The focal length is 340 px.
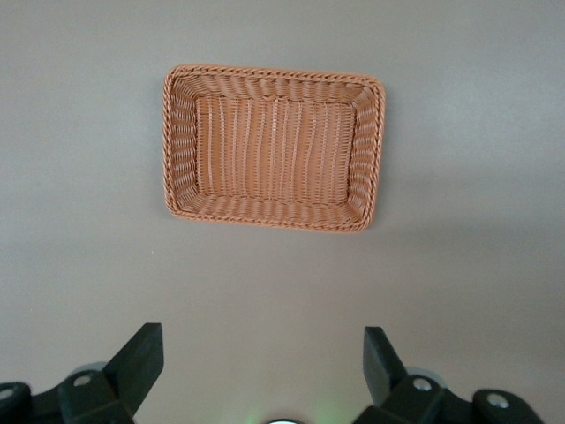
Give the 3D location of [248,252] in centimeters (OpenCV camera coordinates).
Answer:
(-6.9, 6.8, 64.0)

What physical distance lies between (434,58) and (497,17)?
0.363ft

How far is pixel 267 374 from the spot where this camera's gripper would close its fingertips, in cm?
58.2

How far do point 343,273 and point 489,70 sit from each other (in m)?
0.421

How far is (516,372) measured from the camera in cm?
65.7

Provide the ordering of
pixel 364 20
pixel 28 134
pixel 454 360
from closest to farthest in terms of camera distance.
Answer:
pixel 364 20 < pixel 28 134 < pixel 454 360

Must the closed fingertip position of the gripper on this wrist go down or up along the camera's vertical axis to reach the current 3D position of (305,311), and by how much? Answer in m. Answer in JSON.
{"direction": "down", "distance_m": 0.121}

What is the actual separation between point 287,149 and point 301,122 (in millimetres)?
52

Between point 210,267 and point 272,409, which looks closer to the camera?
point 210,267

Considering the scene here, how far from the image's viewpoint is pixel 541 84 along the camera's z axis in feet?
1.825

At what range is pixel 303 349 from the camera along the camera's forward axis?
2.205 ft

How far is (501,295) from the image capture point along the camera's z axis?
24.78 inches

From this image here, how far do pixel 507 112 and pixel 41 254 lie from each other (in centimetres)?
88.9

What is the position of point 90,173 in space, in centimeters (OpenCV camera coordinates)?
(-35.9, -7.8, 62.5)

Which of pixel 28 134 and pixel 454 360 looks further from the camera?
pixel 454 360

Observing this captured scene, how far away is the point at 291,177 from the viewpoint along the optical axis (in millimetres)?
603

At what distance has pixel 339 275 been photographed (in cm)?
63.9

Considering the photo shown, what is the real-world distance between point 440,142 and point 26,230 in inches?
30.82

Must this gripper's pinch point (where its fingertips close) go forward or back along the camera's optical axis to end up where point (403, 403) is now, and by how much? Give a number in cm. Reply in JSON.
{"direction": "back", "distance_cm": 6.8}

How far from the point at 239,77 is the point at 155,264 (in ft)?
1.236

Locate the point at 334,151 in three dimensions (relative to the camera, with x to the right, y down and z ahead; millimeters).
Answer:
(84, -111, 589)

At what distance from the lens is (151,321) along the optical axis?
67.7 cm

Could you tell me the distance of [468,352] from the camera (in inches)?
25.75

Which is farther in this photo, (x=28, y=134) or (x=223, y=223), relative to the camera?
(x=28, y=134)

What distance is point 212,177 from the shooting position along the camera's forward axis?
2.006 feet

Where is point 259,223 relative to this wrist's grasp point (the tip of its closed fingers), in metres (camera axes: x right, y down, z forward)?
(-0.033, -0.049, 0.402)

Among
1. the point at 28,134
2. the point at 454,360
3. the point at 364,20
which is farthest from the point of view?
the point at 454,360
